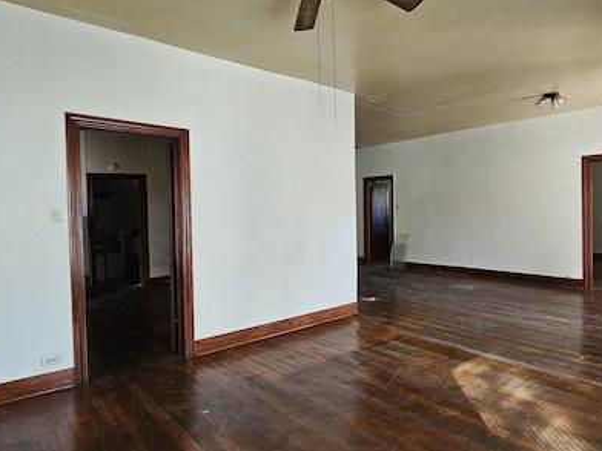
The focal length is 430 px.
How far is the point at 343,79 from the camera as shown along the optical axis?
4.50 m

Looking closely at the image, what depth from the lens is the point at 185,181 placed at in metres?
3.71

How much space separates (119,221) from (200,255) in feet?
17.7

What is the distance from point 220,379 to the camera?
128 inches

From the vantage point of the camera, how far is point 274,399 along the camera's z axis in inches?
113

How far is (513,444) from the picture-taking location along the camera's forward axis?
7.18 feet

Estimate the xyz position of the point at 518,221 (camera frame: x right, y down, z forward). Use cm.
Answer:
(361, -6, 692)

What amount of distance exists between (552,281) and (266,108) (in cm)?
525

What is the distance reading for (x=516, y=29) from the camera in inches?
127

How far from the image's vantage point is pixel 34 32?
3.05 m

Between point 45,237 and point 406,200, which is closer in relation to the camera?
point 45,237

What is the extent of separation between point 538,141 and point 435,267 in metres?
2.91

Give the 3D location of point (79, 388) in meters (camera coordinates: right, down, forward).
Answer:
(-1.58, 1.17, 3.18)

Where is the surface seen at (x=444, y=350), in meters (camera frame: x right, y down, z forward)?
(1.26, 1.09, 3.68)

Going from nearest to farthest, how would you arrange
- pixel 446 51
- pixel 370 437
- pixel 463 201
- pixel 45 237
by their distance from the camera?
pixel 370 437
pixel 45 237
pixel 446 51
pixel 463 201

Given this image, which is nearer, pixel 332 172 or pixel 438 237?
pixel 332 172

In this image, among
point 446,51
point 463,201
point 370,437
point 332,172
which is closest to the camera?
point 370,437

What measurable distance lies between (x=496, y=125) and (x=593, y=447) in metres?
6.00

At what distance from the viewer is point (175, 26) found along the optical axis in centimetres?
324

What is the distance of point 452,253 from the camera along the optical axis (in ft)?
25.9

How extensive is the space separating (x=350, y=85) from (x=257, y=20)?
1.84 m

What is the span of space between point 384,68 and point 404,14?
1.18 meters

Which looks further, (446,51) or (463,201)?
(463,201)
